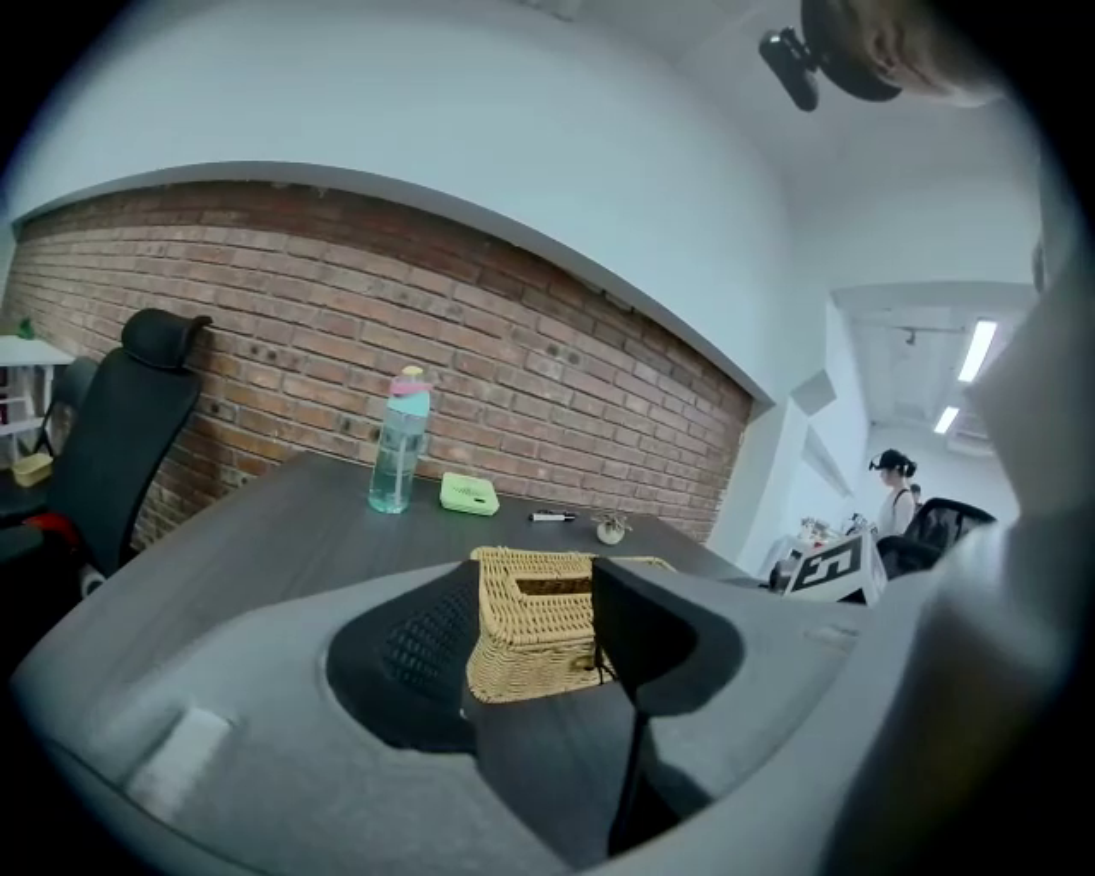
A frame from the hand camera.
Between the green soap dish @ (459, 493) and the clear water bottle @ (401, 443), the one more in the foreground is the clear water bottle.
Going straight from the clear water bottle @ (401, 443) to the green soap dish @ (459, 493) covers 0.192 meters.
